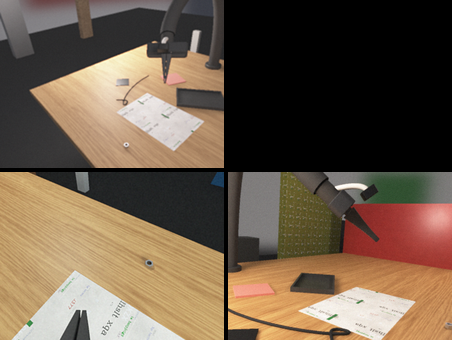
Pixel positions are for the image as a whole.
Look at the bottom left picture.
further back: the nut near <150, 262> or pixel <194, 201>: pixel <194, 201>
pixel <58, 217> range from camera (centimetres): 44
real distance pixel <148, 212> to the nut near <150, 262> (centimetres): 129
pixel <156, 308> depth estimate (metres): 0.29
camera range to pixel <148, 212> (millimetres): 1530
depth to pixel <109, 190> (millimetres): 1752
